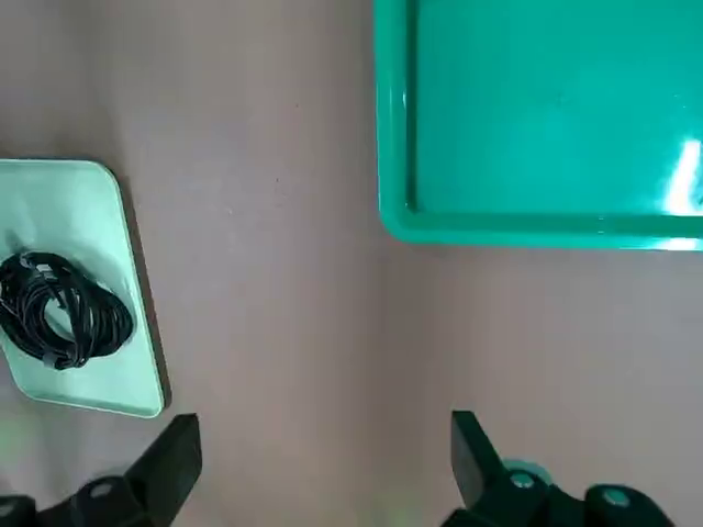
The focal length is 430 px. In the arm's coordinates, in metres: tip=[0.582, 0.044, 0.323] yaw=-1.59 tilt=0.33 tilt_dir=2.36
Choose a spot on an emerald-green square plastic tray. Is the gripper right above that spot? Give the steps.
Emerald-green square plastic tray: at (540, 121)
Going straight down, the gripper lands at: (412, 218)
Offset right in the picture ≈ 0.113 m
Offset up in the picture ≈ 0.093 m
Picture right, in the arm's axes = (cos(yaw), sin(yaw)) = (cos(-1.59), sin(-1.59)) = (-0.019, -1.000)
Picture up, in the arm's axes = (-sin(yaw), cos(yaw)) = (1.000, -0.019)
Move = offset right × picture right + offset up × picture up = 0.113 × (-0.019, -1.000) + 0.093 × (1.000, -0.019) = (0.091, -0.115) m
Target = tip + move = (0.582, 0.044) + (0.091, -0.115) = (0.673, -0.071) m
Length of the move = √(0.091² + (-0.115)²) = 0.147 m
Lined up (within 0.02 m)? 0.147 ≥ 0.02, so no
